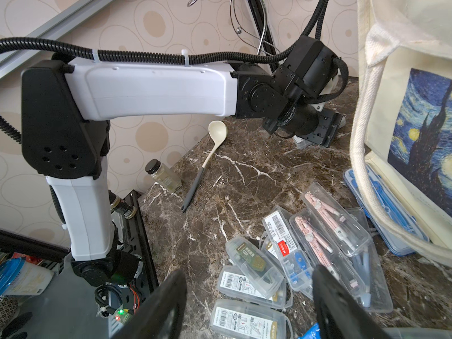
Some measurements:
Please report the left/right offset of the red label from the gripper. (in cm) 5.8 cm to the right
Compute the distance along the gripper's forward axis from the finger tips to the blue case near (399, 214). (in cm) 17.2 cm
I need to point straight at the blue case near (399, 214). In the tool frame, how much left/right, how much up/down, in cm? 23.1 cm to the right and 10.3 cm down
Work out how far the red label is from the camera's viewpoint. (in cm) 31.8 cm
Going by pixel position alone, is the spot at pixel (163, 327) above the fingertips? no
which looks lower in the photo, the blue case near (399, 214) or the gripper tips the gripper tips
